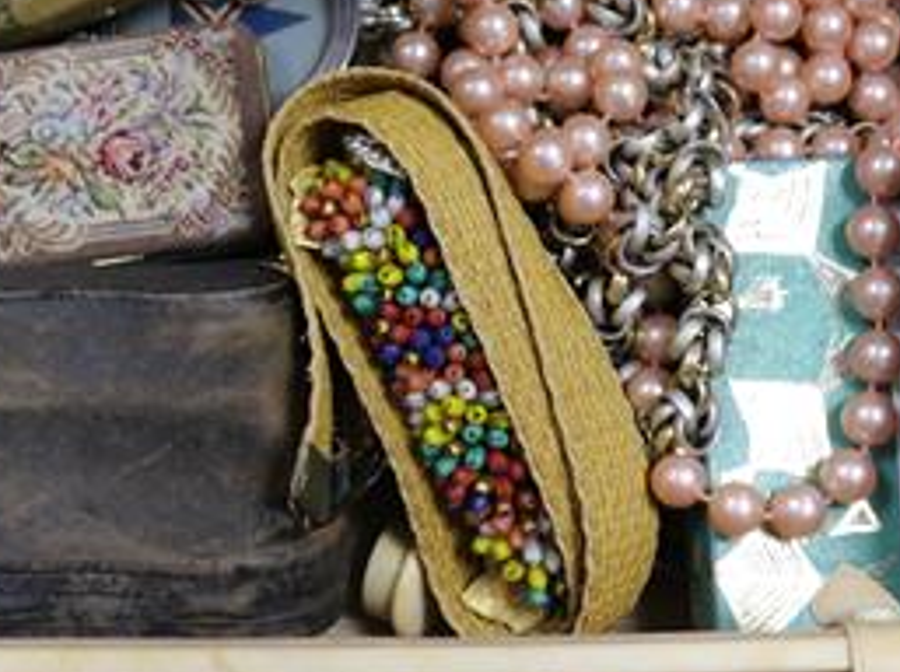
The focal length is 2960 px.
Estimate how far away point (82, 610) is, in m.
0.595
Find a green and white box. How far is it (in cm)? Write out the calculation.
Location: (796, 407)
Endpoints: (789, 162), (803, 628)
Size in the image = sqrt((803 - 789)^2 + (628 - 162)^2) = 466 px
Real size ≈ 9.8 cm
Depth = focal length * real size / size in the image = 2960 * 9.8 / 466 = 62.2 cm
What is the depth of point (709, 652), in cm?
54.5
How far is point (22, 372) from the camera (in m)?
0.591
